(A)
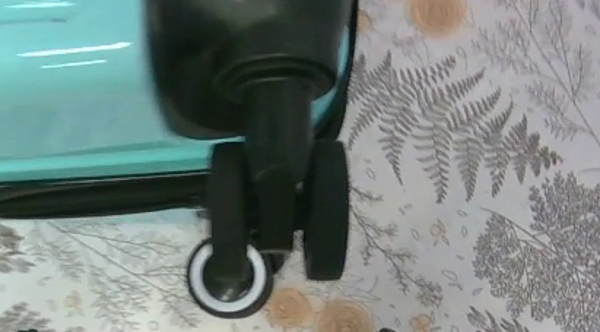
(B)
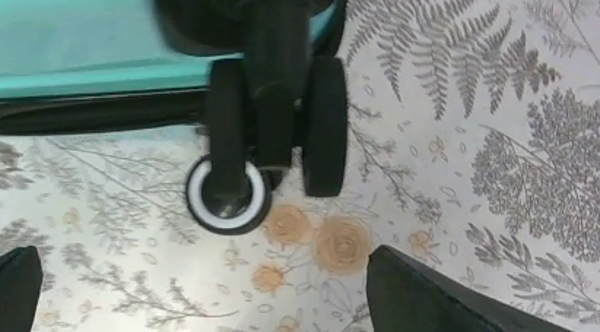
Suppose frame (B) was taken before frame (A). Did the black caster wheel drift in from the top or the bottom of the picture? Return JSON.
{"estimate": "the top"}
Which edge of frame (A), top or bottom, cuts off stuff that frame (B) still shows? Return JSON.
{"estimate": "bottom"}
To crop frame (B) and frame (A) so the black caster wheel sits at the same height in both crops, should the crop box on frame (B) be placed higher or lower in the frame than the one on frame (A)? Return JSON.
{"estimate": "higher"}
